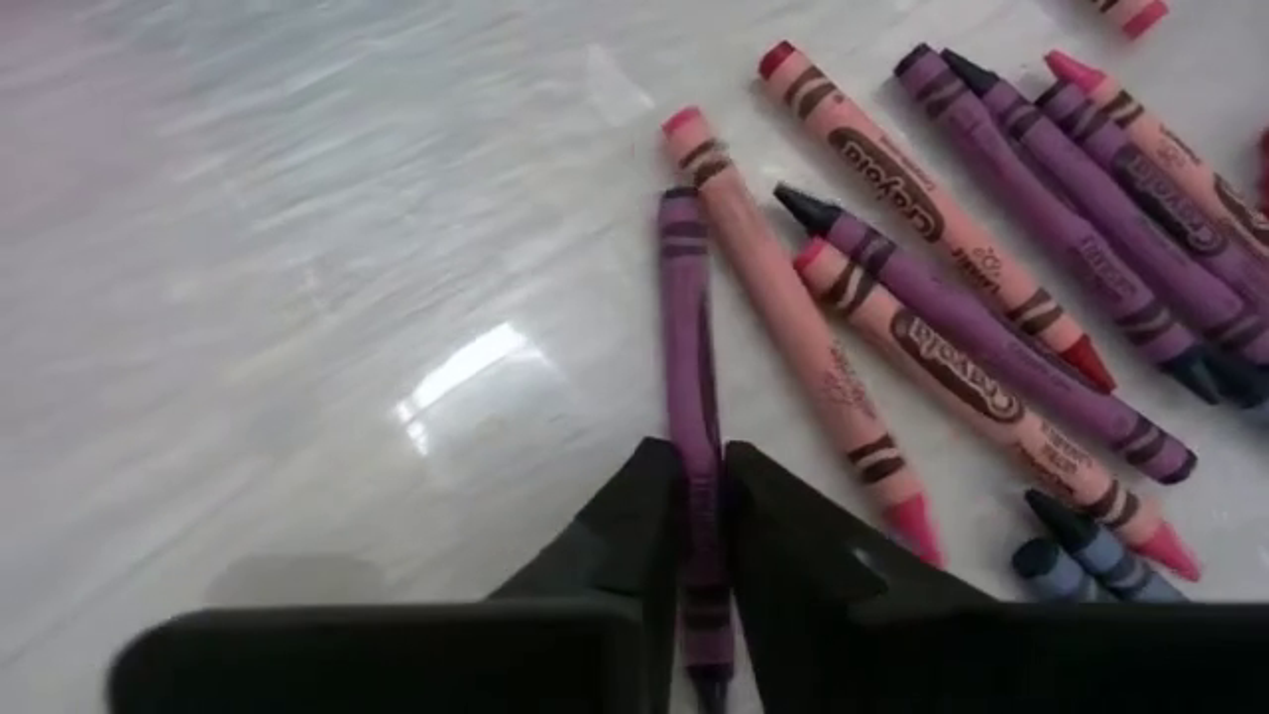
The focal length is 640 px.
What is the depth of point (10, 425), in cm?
8.6
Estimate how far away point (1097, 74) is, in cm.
12.8
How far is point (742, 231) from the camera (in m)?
0.108
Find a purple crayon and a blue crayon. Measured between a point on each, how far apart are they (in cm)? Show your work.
Purple crayon: pixel (1020, 365), depth ≈ 11.2 cm
Blue crayon: pixel (1121, 572), depth ≈ 10.7 cm
Offset in the image plane ≈ 3.7 cm
Depth offset = 11.2 - 10.7 = 0.5 cm
Distance = sqrt(offset in the image plane^2 + depth offset^2) = sqrt(3.7^2 + 0.5^2) = 3.7 cm
